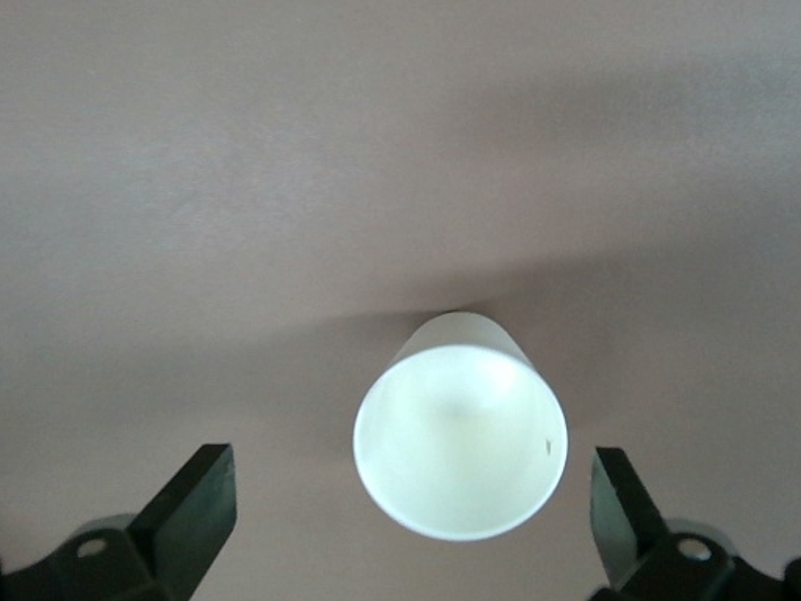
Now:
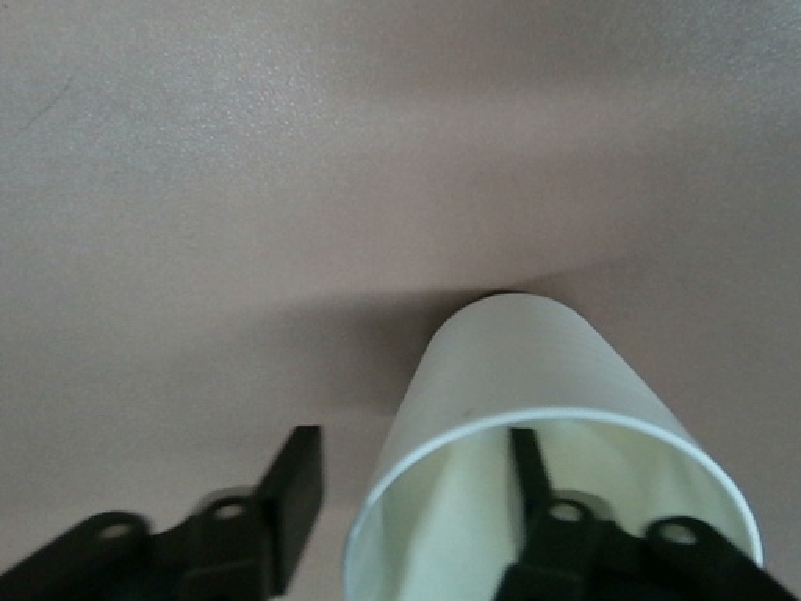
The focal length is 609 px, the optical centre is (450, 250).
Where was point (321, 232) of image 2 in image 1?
[342, 277]
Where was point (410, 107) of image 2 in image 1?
[395, 204]
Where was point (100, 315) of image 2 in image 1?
[205, 330]
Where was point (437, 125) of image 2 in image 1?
[410, 214]
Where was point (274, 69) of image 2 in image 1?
[317, 183]
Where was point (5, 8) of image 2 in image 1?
[168, 152]
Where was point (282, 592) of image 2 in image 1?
on the gripper
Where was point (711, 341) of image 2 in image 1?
[584, 344]
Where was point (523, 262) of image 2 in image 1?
[464, 295]
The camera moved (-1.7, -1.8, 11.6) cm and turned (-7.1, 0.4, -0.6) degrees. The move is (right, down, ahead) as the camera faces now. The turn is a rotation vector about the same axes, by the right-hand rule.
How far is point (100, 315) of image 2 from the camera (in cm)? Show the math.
Same point in image 1: (205, 330)
Lens distortion: small
With the camera's turn undone = (205, 330) rotated by (7.1, -0.4, 0.6) degrees = (202, 252)
Shift in x = 202 − 100 = 102 px
Pixels from centre = 202 − 450 = -248 px
Depth = (focal length × move right − pixels from centre × move ahead) ÷ shift = (609 × (-1.7) − (-248) × 11.6) ÷ 102 = (-1035.3 − (-2876.8)) ÷ 102 = 1841.5 ÷ 102 = 18.1 cm
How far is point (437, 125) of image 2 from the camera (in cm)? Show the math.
Same point in image 1: (410, 214)
Lens distortion: small
With the camera's turn undone = (410, 214) rotated by (7.1, -0.4, 0.6) degrees = (406, 137)
Shift in x = 406 − 437 = -31 px
Pixels from centre = 406 − 450 = -44 px
Depth = (focal length × move right − pixels from centre × move ahead) ÷ shift = (609 × (-1.7) − (-44) × 11.6) ÷ (-31) = (-1035.3 − (-510.4)) ÷ (-31) = -524.9 ÷ (-31) = 16.9 cm
